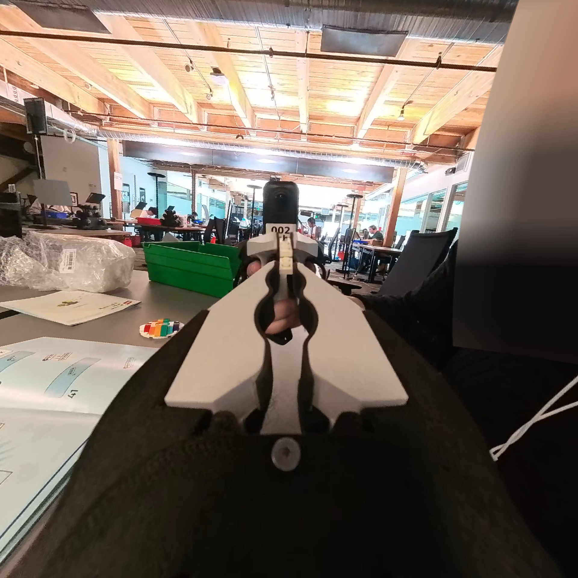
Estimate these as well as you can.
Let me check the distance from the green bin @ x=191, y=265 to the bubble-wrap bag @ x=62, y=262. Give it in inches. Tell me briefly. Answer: Approximately 9.4 inches.
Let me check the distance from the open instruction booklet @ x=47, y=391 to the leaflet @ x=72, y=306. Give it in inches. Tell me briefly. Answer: Approximately 11.0 inches.
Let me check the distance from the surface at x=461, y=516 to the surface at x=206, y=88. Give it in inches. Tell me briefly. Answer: Approximately 244.2 inches.
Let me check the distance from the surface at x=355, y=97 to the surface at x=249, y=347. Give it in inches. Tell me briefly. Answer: Approximately 219.7 inches.
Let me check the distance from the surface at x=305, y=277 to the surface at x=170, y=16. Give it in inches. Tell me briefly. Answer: Approximately 125.6 inches.
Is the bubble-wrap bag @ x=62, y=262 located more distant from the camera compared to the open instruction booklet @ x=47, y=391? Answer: yes
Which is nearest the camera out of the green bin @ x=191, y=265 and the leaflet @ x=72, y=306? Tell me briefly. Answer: The leaflet sits closer.
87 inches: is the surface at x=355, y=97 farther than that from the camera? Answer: yes
